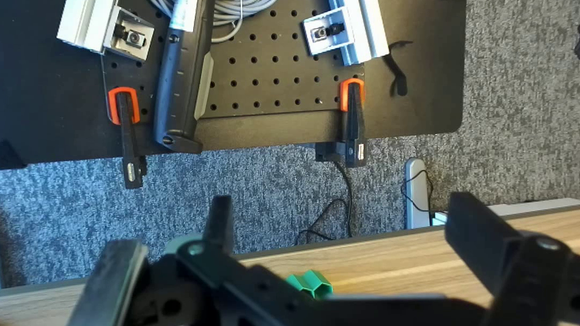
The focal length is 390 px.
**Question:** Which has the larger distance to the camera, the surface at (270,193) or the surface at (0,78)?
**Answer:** surface at (270,193)

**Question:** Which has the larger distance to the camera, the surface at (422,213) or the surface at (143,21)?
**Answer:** surface at (422,213)

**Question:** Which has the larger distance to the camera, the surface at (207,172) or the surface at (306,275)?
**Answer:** surface at (207,172)

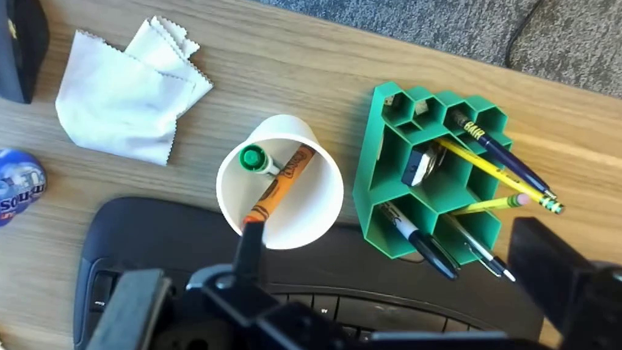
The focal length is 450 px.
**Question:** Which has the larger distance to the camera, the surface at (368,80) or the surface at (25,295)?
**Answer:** surface at (25,295)

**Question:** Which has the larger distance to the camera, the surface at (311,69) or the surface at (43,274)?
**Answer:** surface at (43,274)

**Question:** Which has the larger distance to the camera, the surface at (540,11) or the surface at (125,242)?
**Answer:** surface at (540,11)

